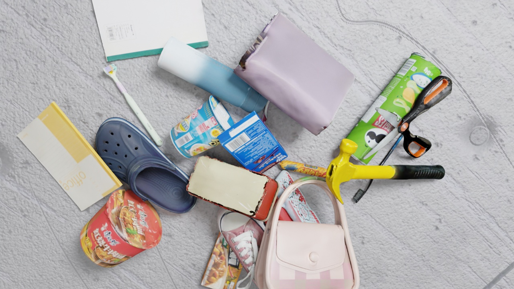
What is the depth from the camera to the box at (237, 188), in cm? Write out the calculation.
Opposite edges: (191, 173), (273, 201)
Real size across the line of sight ≈ 16.9 cm
Apparent size = √((273 − 191)² + (201 − 173)²) = 87 px
Focal length ≈ 370 px
Depth = focal length × real size ÷ apparent size = 370 × 16.9 ÷ 87 = 71.9 cm
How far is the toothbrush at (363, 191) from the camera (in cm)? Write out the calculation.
Opposite edges: (403, 137), (354, 201)
Real size across the line of sight ≈ 17.5 cm
Apparent size = √((403 − 354)² + (201 − 137)²) = 81 px
Depth = focal length × real size ÷ apparent size = 370 × 17.5 ÷ 81 = 79.9 cm
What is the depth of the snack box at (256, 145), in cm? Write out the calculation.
Opposite edges: (235, 123), (269, 168)
Real size across the line of sight ≈ 11.1 cm
Apparent size = √((269 − 235)² + (168 − 123)²) = 56 px
Depth = focal length × real size ÷ apparent size = 370 × 11.1 ÷ 56 = 73.3 cm
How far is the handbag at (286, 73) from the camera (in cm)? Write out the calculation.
Opposite edges: (255, 40), (339, 107)
Real size across the line of sight ≈ 20.1 cm
Apparent size = √((339 − 255)² + (107 − 40)²) = 107 px
Depth = focal length × real size ÷ apparent size = 370 × 20.1 ÷ 107 = 69.5 cm
